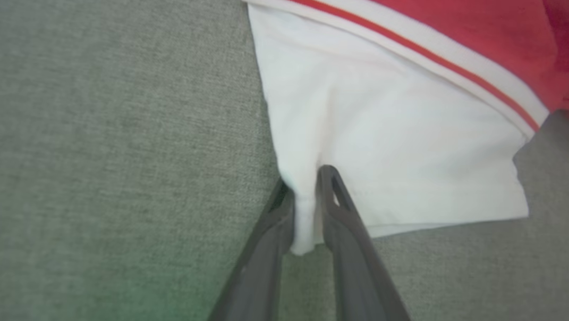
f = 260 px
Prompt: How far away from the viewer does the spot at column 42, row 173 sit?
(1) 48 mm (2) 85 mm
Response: 2

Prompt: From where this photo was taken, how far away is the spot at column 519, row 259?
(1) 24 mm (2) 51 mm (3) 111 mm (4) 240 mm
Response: 3

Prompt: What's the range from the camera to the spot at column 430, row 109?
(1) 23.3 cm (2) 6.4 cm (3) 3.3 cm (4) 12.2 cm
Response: 4

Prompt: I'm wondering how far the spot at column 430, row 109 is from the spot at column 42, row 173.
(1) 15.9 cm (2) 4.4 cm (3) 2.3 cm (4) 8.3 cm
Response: 1

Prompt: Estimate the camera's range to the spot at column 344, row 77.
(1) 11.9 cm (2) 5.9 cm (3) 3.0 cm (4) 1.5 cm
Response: 1

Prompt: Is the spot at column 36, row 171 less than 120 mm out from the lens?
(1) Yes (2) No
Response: 1

